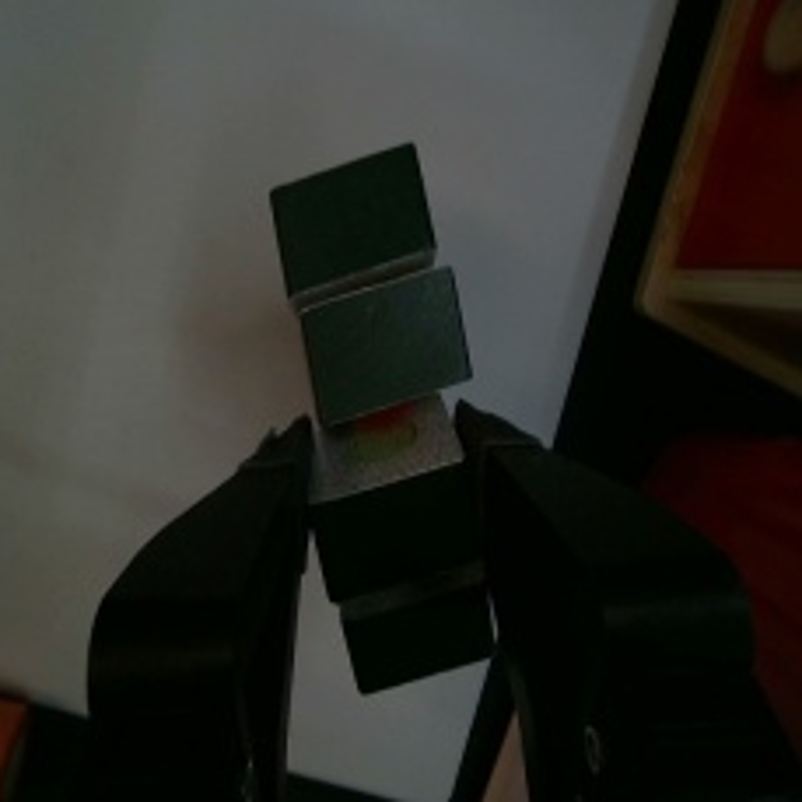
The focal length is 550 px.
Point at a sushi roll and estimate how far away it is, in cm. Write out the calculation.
Pixel: (376, 330)
Endpoints: (310, 370), (460, 322)
Size in pixels = √((460 − 310)² + (370 − 322)²) = 157 px
Physical size ≈ 3.2 cm
Depth = focal length × physical size ÷ size in pixels = 550 × 3.2 ÷ 157 = 11.2 cm
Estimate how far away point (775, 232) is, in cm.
17.7
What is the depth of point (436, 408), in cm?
12.4
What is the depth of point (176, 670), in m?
0.070
